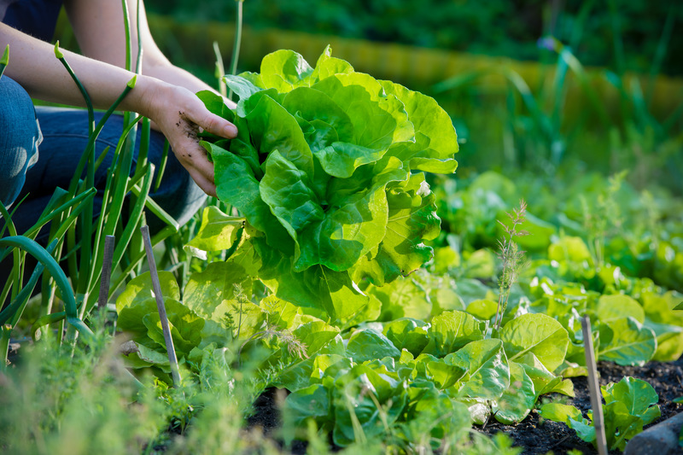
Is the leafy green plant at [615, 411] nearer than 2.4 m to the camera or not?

Yes

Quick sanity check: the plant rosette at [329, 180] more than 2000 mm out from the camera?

No

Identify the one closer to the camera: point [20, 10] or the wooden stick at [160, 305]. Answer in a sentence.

Between the wooden stick at [160, 305] and point [20, 10], the nearer to the camera turns out to be the wooden stick at [160, 305].

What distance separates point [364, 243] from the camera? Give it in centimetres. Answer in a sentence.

The depth of point [364, 243] is 103.9 cm.

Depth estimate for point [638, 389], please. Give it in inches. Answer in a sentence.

In camera coordinates, point [638, 389] has a depth of 44.4 in.

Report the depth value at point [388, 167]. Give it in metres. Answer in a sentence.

The range from the camera to point [388, 167] is 1.058 m.

